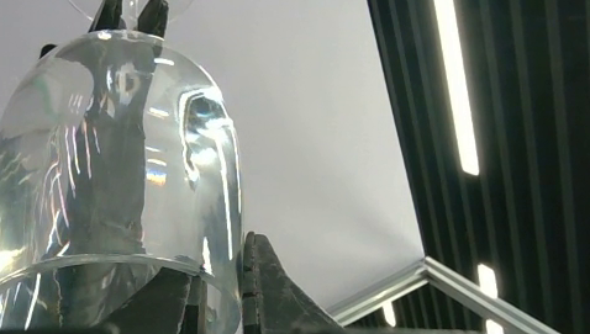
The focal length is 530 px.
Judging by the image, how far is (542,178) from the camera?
231.3 centimetres

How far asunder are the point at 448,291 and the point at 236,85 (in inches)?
21.27

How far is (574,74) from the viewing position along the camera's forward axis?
6.562 ft

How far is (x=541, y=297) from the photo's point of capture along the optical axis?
8.637 feet

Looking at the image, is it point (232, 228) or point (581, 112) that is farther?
point (581, 112)

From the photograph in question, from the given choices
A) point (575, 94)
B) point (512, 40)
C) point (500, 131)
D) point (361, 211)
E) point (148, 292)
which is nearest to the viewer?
point (148, 292)

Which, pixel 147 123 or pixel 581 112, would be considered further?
pixel 581 112

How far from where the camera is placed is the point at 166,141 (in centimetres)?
13.7

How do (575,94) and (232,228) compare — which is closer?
(232,228)

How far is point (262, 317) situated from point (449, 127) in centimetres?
274.0

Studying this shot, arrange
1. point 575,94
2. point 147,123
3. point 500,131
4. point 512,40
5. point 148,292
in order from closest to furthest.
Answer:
1. point 148,292
2. point 147,123
3. point 575,94
4. point 512,40
5. point 500,131

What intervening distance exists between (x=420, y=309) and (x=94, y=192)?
3.562m

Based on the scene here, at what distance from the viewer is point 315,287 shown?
3.141 feet

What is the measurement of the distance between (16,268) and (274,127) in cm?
74.1

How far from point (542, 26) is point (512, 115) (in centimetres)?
41.4

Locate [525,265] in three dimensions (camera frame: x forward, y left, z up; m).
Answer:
(2.643, -1.070, -0.467)

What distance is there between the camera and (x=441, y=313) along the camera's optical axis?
3155mm

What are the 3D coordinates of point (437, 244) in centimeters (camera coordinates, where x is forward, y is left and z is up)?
(327.6, -82.9, -46.3)

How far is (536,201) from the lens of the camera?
7.820 ft

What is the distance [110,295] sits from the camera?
12.5cm

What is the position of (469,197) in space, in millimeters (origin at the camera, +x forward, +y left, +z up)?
(2806, -865, -158)

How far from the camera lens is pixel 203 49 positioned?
0.769m

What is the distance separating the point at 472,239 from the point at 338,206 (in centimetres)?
218.7
